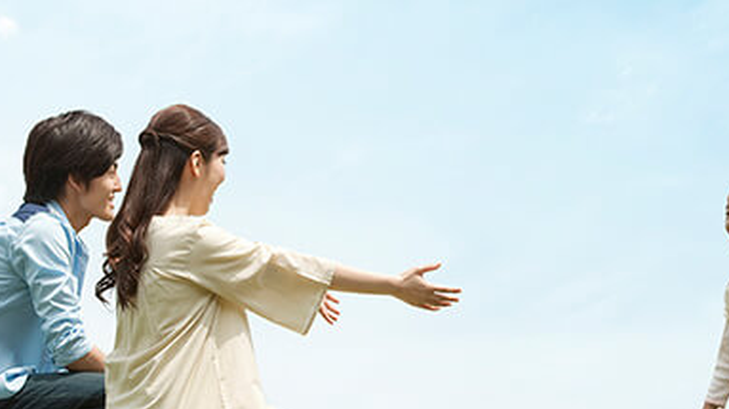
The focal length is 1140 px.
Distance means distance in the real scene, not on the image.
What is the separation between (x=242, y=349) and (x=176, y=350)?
15.8 inches

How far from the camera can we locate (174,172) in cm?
710

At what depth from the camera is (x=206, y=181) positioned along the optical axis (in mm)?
7165

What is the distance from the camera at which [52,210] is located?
7.79m

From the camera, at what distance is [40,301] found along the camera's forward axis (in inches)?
291

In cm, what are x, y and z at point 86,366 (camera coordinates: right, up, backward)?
(-186, -108, -765)

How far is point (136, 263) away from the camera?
6920 mm

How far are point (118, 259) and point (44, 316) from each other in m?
0.77

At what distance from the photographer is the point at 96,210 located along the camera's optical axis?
793 cm

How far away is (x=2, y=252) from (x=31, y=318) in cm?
51

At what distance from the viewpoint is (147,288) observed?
689 centimetres

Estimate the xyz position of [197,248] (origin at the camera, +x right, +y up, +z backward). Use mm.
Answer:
(-985, -260, -6746)

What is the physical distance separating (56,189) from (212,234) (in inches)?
65.3

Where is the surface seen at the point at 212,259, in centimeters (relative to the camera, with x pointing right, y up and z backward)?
(-90, -33, -674)

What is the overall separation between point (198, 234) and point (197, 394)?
3.13ft

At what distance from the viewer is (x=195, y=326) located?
6.88m

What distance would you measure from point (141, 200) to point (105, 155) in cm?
94

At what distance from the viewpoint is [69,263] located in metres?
7.52
